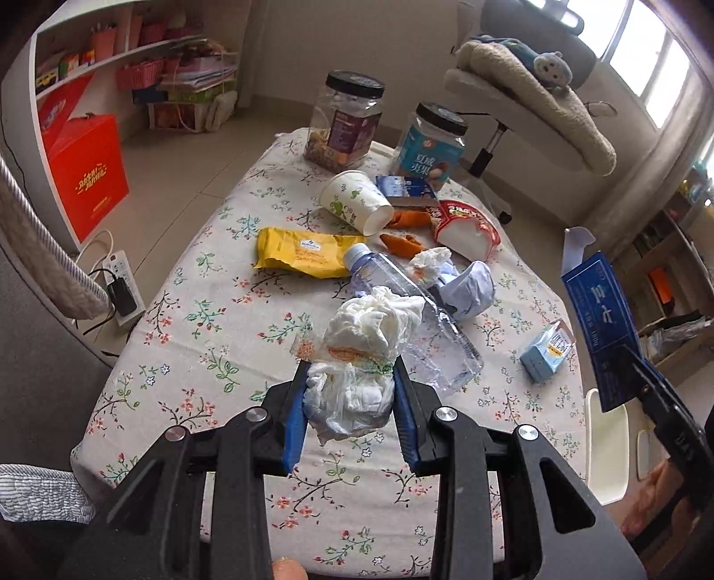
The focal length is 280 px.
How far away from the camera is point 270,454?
0.064 meters

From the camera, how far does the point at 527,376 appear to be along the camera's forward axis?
30.8cm

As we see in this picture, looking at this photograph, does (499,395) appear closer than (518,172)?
Yes

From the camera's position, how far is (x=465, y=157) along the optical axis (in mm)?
1197

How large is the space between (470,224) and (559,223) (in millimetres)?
1471

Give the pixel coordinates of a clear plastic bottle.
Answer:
(440, 337)

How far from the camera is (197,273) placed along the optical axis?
0.858 feet

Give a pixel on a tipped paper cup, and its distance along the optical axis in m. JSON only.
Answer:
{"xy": [354, 203], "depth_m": 0.331}

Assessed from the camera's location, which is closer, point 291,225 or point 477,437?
point 477,437

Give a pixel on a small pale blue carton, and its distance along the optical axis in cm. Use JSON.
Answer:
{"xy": [546, 352], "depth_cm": 30.6}

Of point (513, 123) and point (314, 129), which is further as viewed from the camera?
point (513, 123)

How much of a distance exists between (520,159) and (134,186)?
170.9 cm

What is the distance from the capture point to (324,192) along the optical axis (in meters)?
0.350

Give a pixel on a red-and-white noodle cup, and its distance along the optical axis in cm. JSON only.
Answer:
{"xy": [468, 230], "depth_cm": 37.1}

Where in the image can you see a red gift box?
(84, 174)

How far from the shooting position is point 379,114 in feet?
1.265

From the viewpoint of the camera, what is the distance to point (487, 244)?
1.216 ft

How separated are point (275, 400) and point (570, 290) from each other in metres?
0.203

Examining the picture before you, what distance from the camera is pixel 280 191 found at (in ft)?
1.238

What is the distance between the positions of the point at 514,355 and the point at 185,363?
0.388 metres

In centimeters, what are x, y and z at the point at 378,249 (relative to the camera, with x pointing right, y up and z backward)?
(3.5, 6.0, -35.6)

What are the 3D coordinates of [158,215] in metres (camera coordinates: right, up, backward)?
(-0.542, 0.226, -0.612)

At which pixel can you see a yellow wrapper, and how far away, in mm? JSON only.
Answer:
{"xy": [304, 253], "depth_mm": 303}
